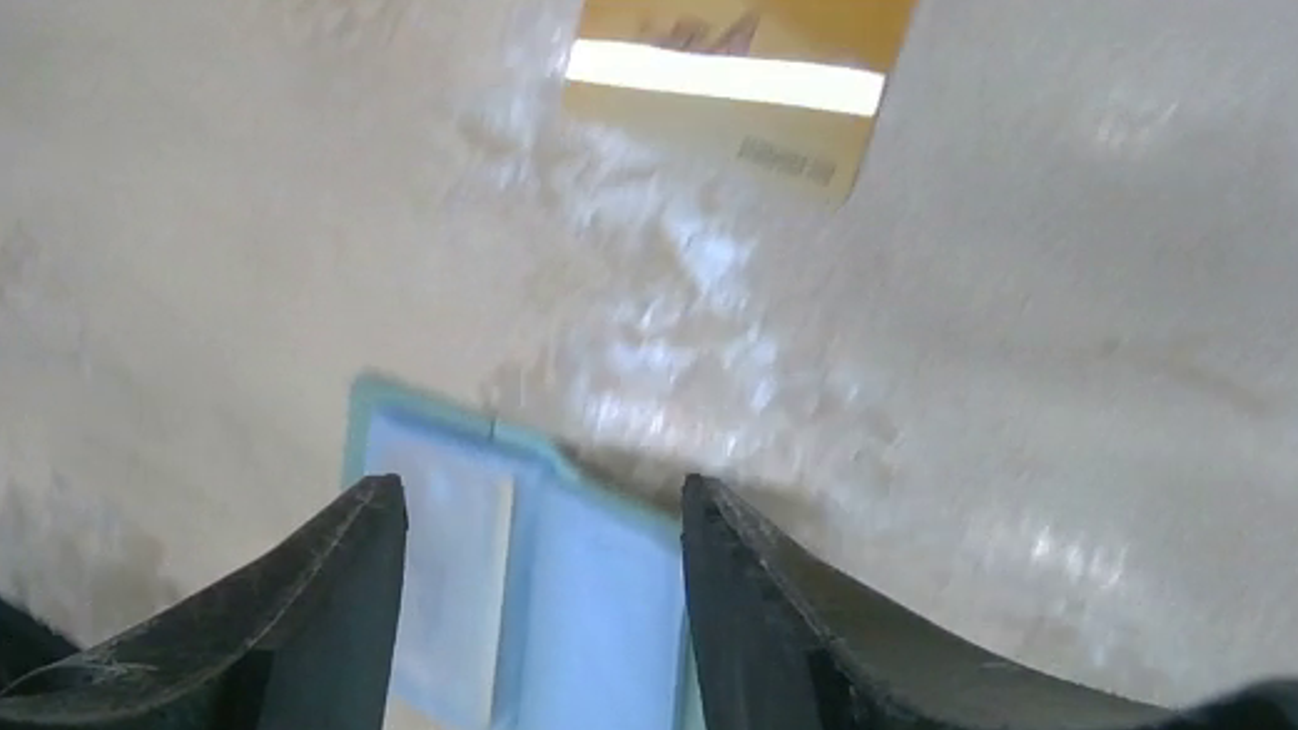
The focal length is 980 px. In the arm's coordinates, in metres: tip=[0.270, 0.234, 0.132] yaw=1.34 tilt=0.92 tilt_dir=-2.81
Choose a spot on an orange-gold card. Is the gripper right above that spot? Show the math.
Orange-gold card: pixel (726, 48)
Going straight down, the gripper lands at: (813, 399)
Gap right in the image ≈ -0.024 m
Gap up in the image ≈ 0.087 m
Image right, in the arm's axes = (cos(yaw), sin(yaw)) = (cos(1.34), sin(1.34)) = (0.229, 0.973)
Image up, in the arm's axes = (-sin(yaw), cos(yaw)) = (-0.973, 0.229)
Move = gap right * image right + gap up * image up = -0.024 * (0.229, 0.973) + 0.087 * (-0.973, 0.229) = (-0.090, -0.003) m
Goal = tip + move = (0.270, 0.234) + (-0.090, -0.003) = (0.180, 0.231) m
Length of the move = sqrt((-0.090)^2 + (-0.003)^2) = 0.090 m
Lined up (within 0.02 m)? 0.090 >= 0.02, so no
